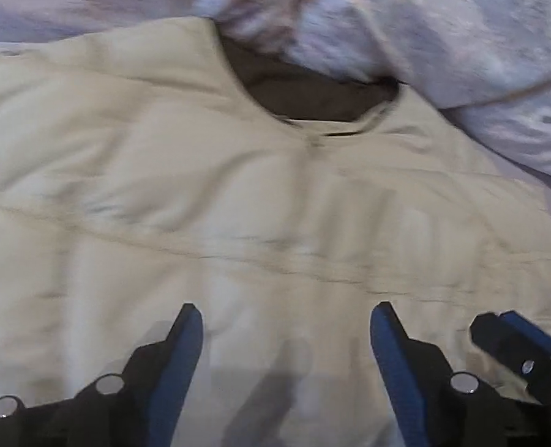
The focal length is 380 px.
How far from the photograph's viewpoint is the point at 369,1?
0.955 feet

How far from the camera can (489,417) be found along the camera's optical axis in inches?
2.39

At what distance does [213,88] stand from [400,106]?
18.9cm

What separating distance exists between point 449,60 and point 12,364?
16.60 inches

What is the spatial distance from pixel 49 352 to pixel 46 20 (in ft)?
0.903

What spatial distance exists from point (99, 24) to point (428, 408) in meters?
0.341

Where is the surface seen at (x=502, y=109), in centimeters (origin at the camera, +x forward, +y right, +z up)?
(40.1, 28.7, 14.6)

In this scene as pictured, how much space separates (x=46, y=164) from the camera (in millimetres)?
145

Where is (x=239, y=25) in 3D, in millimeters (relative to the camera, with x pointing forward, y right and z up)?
(297, -33, 172)

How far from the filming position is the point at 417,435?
0.068 meters

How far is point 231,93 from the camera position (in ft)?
0.932

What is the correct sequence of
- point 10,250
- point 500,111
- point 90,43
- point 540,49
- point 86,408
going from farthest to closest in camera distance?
point 500,111, point 540,49, point 90,43, point 10,250, point 86,408

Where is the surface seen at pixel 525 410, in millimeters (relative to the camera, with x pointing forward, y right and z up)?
(64, 56, -43)

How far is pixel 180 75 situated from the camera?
265 mm

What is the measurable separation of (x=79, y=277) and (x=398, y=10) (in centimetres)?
33.2

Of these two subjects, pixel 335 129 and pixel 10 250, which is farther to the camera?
pixel 335 129

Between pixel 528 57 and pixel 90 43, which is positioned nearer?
pixel 90 43

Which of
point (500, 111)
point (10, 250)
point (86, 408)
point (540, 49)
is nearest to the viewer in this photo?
point (86, 408)

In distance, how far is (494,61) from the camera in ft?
1.100

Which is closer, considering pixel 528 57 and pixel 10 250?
pixel 10 250

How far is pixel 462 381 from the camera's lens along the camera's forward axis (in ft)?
0.237

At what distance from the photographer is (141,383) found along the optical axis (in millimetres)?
77

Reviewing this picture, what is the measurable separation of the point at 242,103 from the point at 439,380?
0.848 feet
